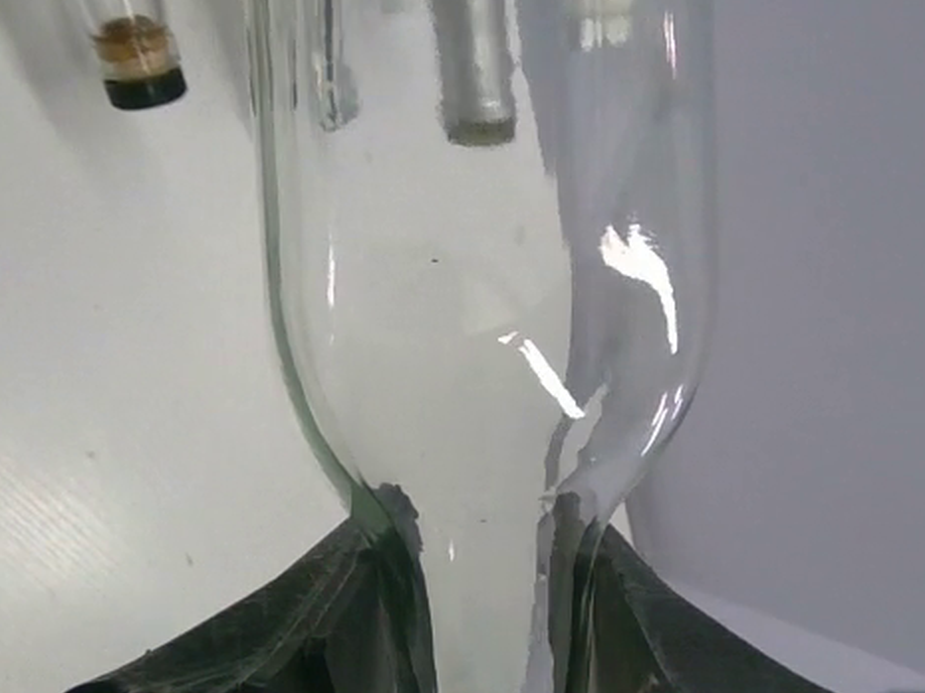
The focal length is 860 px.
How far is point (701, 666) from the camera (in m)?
0.083
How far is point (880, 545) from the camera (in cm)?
84.8
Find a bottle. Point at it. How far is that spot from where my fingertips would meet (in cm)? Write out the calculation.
Where the fingertips would meet: at (490, 534), depth: about 14.9 cm
Bottle: at (157, 76), depth: about 30.9 cm
Forward = object depth - fingertip depth = 30.9 - 14.9 = 16.0 cm
Right of the fingertips: about -12.5 cm
Down from the fingertips: about -14.7 cm
Straight-line distance = sqrt(forward^2 + right^2 + down^2) = sqrt(16.0^2 + (-12.5)^2 + (-14.7)^2) = 25.1 cm
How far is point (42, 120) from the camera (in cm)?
34.1
